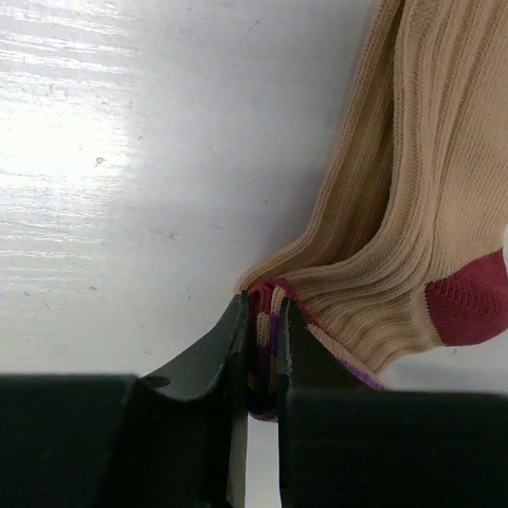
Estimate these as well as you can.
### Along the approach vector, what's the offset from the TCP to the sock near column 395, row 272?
11 millimetres

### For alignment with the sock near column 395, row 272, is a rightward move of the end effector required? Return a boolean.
True

